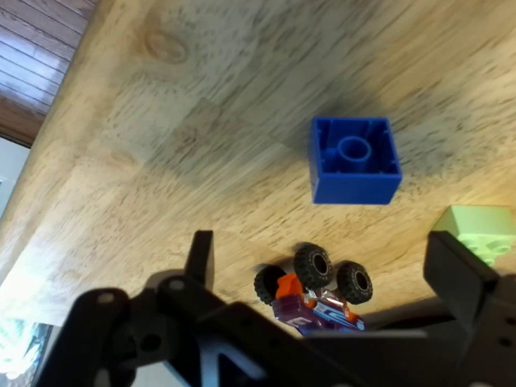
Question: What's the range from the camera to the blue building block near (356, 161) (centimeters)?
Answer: 15.2 centimeters

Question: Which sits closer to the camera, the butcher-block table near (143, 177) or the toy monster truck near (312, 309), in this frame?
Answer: the butcher-block table

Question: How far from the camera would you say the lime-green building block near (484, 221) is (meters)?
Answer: 0.213 meters

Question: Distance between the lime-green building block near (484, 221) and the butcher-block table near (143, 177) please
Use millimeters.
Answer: 183 millimeters

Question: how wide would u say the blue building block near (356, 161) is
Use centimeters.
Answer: 3.3 centimeters

